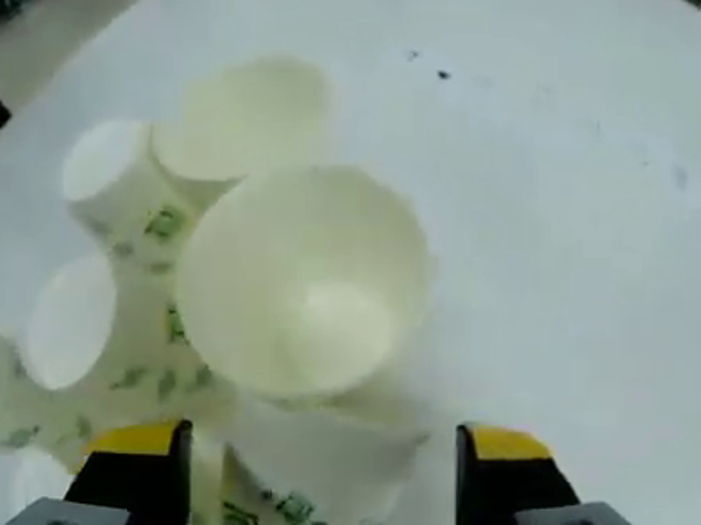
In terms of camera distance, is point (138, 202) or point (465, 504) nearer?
point (465, 504)

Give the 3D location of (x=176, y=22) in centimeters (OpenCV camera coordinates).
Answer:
(-20.3, -29.2, 35.3)

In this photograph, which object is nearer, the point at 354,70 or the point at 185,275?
the point at 185,275

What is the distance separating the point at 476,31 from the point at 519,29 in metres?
0.049

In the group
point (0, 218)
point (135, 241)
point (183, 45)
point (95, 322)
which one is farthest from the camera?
point (183, 45)

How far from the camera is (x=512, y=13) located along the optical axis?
0.978ft

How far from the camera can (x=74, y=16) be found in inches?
97.22

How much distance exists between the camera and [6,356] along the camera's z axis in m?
0.102

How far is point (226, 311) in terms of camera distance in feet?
0.329

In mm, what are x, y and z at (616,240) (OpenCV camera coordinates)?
(157, -13, 183)

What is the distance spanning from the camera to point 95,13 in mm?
2353

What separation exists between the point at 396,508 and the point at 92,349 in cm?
13.5

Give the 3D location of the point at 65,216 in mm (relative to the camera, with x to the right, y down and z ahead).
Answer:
(-218, -35, 230)

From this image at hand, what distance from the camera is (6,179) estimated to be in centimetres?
26.9

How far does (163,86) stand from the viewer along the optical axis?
0.938 feet

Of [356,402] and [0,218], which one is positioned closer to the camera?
[356,402]

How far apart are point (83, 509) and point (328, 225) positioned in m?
0.097

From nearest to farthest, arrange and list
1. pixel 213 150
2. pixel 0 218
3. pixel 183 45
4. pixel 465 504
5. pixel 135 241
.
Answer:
pixel 465 504
pixel 213 150
pixel 135 241
pixel 0 218
pixel 183 45

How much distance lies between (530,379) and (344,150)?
0.165m

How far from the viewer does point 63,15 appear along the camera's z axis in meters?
2.610

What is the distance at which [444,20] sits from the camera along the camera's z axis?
0.292 metres

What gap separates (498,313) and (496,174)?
8.6cm

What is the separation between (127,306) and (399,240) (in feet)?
0.286
